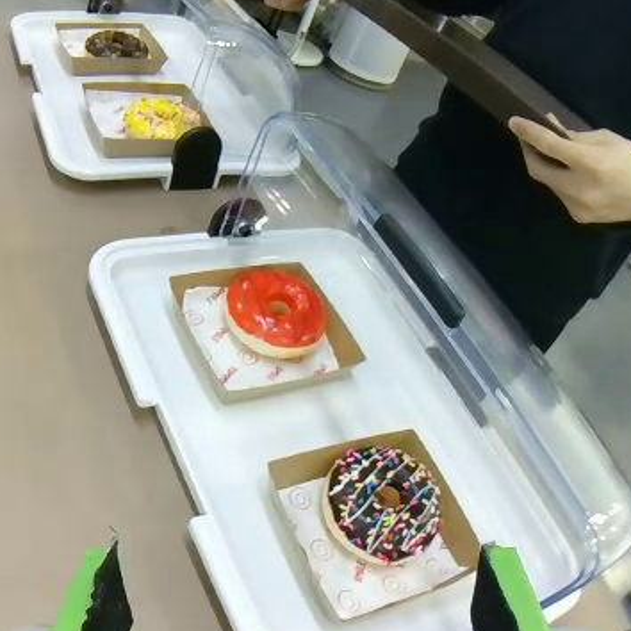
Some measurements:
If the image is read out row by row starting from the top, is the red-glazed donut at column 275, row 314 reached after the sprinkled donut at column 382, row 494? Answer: No
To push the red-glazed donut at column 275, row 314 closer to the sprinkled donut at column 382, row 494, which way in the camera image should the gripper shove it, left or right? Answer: Right
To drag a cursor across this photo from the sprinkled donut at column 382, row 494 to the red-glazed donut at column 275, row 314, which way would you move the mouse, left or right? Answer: Left
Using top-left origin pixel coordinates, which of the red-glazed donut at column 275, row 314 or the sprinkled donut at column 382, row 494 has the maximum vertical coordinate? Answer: The sprinkled donut
